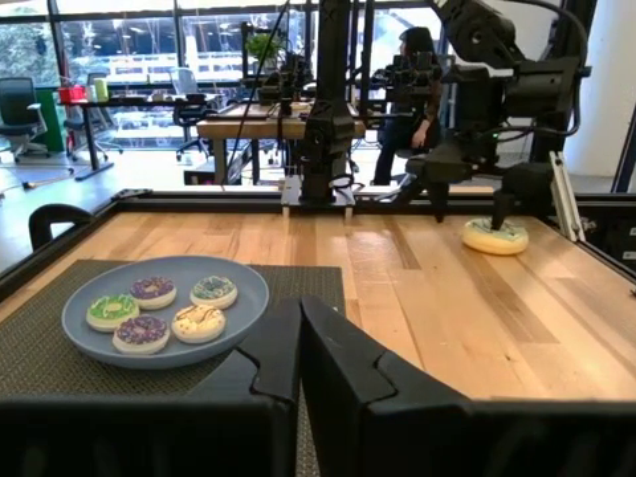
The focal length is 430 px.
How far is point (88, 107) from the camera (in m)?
3.82
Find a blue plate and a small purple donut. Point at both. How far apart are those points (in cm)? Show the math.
Blue plate: pixel (184, 269), depth ≈ 50.8 cm
Small purple donut: pixel (151, 286), depth ≈ 46.5 cm
Difference in the image plane ≈ 3.2 cm
Depth difference = 50.8 - 46.5 = 4.3 cm
Straight-line distance = √(difference in the image plane² + depth difference²) = √(3.2² + 4.3²) = 5.4 cm
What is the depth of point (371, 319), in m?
0.43
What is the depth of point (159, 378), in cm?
35.2
